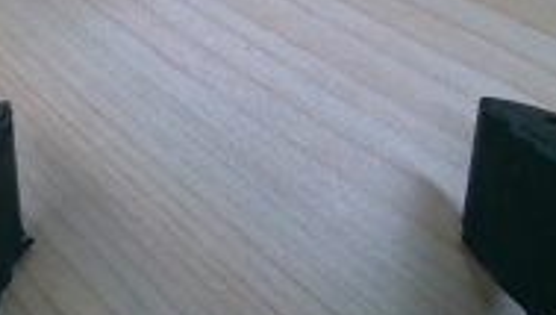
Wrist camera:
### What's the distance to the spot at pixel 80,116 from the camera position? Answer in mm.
109 millimetres

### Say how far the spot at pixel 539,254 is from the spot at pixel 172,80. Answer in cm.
6 centimetres

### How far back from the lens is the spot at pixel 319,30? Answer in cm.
12 centimetres

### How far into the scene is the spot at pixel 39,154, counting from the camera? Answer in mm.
106 millimetres

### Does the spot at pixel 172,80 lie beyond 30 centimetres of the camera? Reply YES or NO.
NO

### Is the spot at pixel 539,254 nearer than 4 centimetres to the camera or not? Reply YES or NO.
NO

